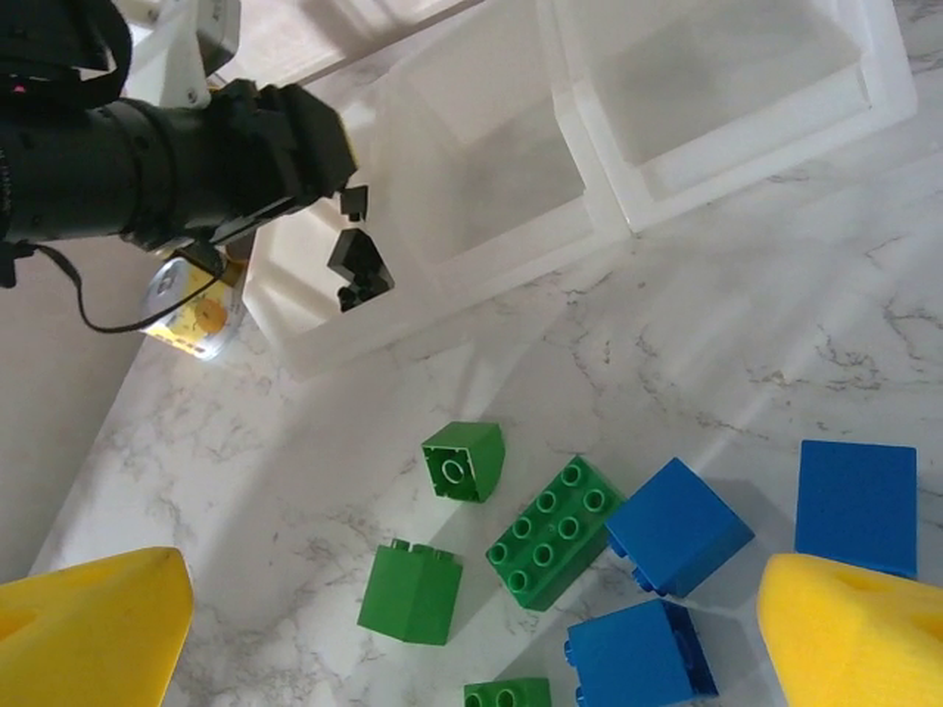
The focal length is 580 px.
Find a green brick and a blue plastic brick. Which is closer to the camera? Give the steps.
Green brick: at (557, 536), depth ≈ 25.0 cm
Blue plastic brick: at (672, 529), depth ≈ 21.1 cm
Depths: 21.1 < 25.0
Closer: blue plastic brick
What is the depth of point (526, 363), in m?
0.32
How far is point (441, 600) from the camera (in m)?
0.28
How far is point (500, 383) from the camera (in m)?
0.33
